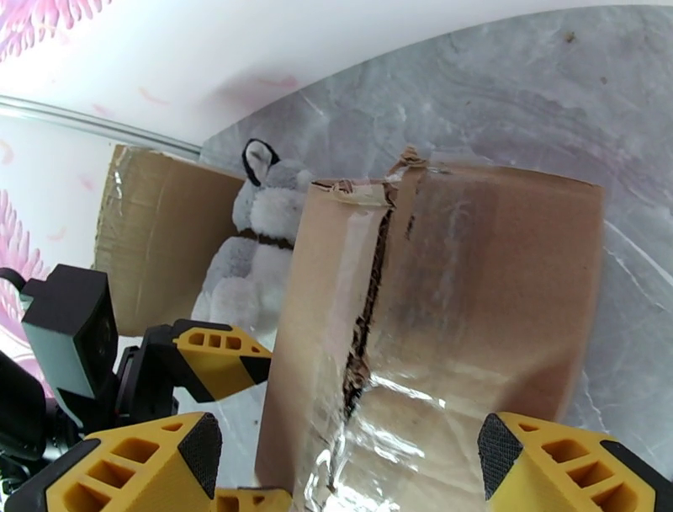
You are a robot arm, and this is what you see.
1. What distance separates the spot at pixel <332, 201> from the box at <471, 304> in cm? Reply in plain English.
About 7.5cm.
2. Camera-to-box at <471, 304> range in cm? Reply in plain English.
Its depth is about 10.6cm.
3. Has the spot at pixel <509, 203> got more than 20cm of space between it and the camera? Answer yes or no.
no
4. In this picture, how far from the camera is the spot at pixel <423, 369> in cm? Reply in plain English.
The camera is 11.2cm from the spot at pixel <423, 369>.
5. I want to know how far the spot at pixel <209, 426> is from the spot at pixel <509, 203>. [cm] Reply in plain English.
Looks like 11.2cm.
